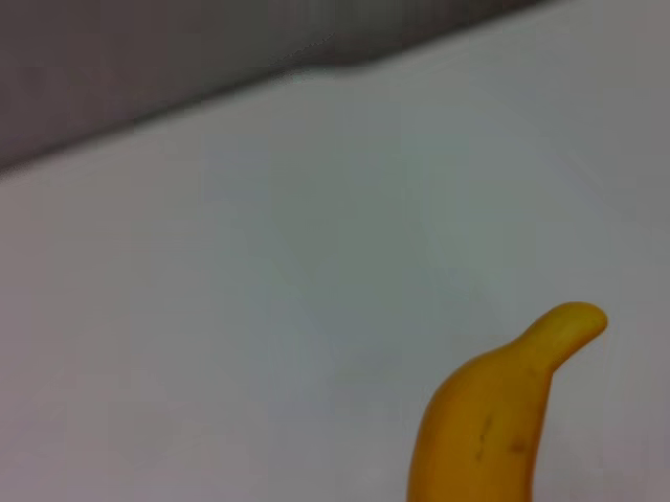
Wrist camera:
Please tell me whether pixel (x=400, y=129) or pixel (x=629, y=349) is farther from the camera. pixel (x=400, y=129)
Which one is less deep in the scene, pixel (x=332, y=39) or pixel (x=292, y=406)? pixel (x=292, y=406)
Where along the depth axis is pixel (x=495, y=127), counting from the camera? 411 millimeters
